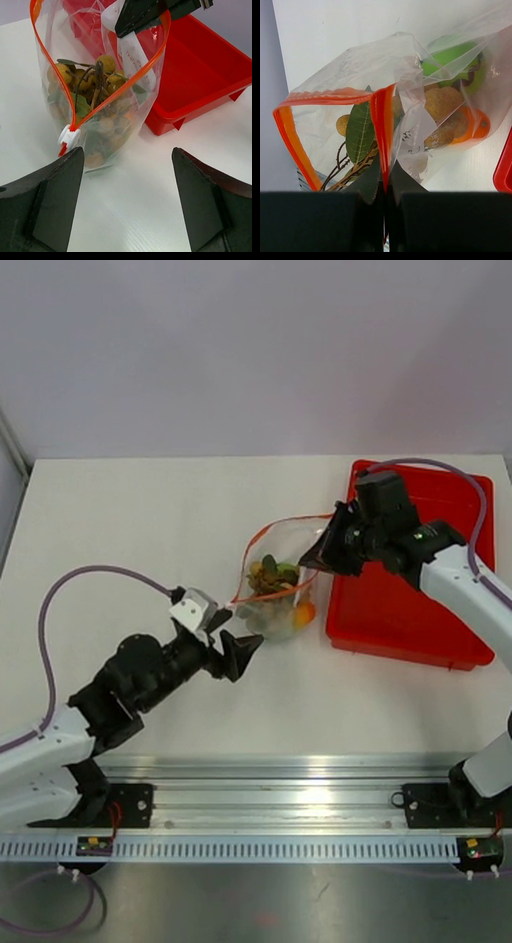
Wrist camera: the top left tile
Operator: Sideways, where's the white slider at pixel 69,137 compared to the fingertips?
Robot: 4.5 centimetres to the left
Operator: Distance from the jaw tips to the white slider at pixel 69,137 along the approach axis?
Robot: 1.0 centimetres
